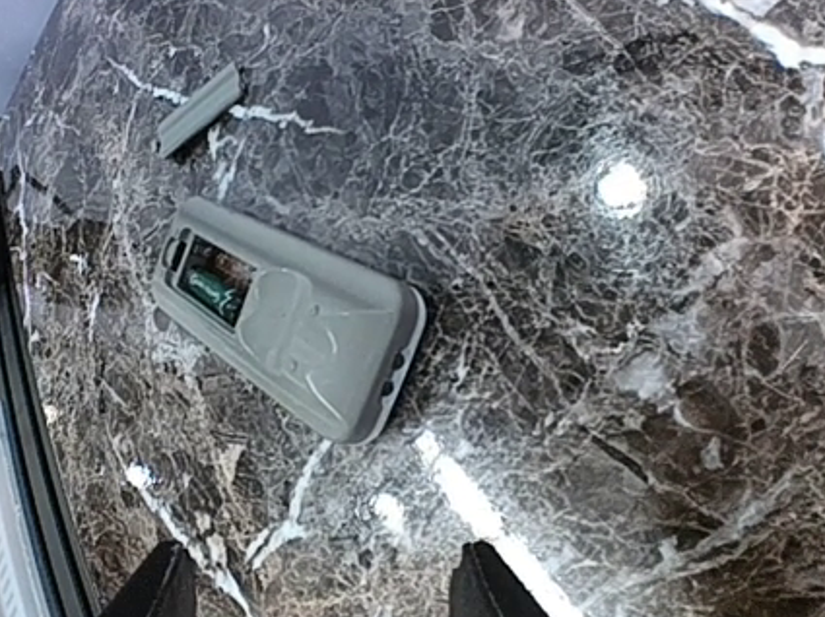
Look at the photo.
### Under 10 cm from my fingertips to the green-labelled battery? Answer yes or no.
no

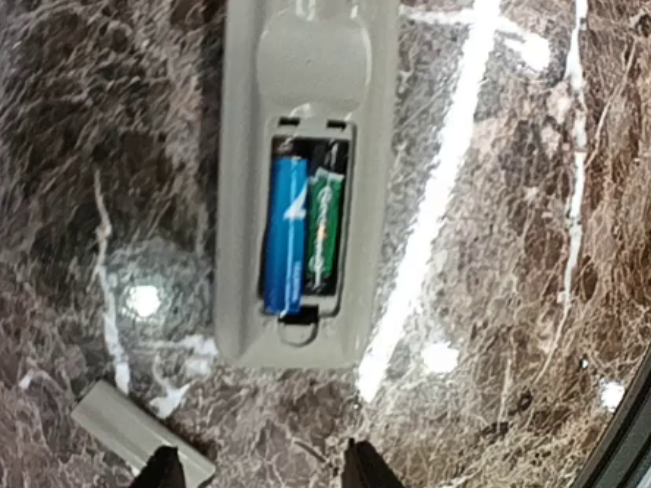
### Under 9 cm from my fingertips to the blue battery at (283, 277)? Answer yes or no.
yes

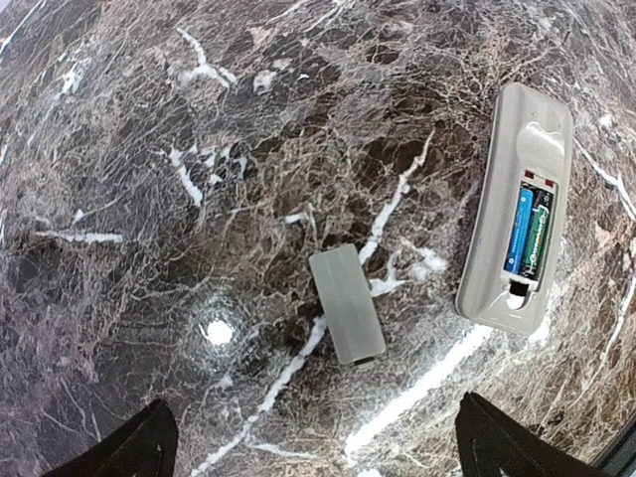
### Under 22 cm from my fingertips to the green-labelled battery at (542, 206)? Answer yes or no.
yes

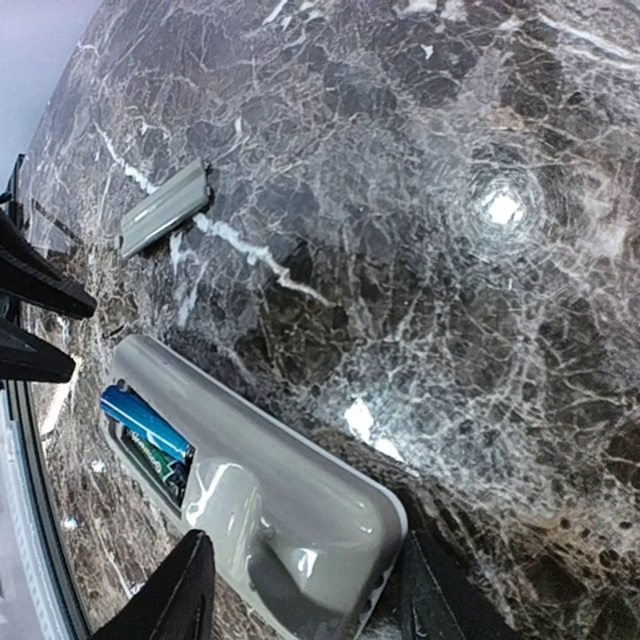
### Under 10 cm from my fingertips to the blue battery? Answer yes or no.
yes

